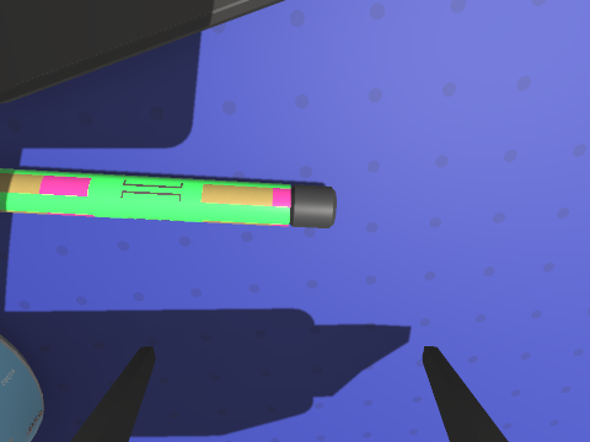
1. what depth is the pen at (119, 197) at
85 millimetres or so.
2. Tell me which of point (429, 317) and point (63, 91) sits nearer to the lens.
Going with point (63, 91).
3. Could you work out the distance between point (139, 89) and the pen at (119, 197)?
The distance is about 26 millimetres.
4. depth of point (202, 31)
81 millimetres.
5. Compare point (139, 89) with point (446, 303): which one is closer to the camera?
Should be point (139, 89).
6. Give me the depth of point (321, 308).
About 114 millimetres.
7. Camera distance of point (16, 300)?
I'd say 109 millimetres.
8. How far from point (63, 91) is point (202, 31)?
approx 36 millimetres
